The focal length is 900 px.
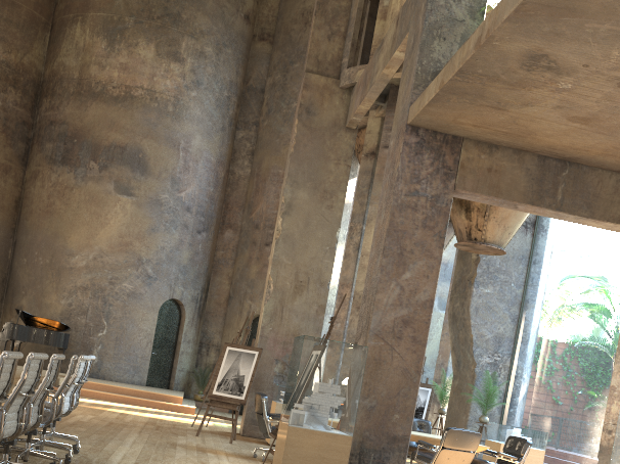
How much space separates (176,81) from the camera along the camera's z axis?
75.3 ft

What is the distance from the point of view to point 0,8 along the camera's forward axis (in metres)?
23.0

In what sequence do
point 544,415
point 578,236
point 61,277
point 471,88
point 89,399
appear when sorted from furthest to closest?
point 544,415 → point 61,277 → point 578,236 → point 89,399 → point 471,88

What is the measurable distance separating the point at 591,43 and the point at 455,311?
406 inches

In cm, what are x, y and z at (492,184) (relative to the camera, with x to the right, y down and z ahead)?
(186, -47, 936)

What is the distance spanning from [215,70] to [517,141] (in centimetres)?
1543

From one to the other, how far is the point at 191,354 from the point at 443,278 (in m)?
7.24

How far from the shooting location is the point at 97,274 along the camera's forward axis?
2188 cm

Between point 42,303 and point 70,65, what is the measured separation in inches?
229

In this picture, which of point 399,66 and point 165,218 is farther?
point 165,218

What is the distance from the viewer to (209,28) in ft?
77.2

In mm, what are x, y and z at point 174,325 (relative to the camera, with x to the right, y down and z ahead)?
(-3452, 2372, 22949)

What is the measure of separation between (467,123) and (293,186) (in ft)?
24.6

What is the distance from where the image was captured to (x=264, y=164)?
2410cm

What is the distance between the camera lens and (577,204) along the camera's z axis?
9.45 metres

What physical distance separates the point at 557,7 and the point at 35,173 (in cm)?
1888

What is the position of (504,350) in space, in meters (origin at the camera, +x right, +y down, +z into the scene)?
(3.46, 2.07, 15.79)

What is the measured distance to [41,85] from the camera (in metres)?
24.2

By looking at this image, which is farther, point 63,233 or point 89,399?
point 63,233

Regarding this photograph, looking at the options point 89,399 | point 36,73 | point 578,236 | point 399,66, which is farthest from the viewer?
point 36,73

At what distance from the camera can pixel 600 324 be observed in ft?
105

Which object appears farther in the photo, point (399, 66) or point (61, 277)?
point (61, 277)

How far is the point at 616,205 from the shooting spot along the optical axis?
31.2 ft
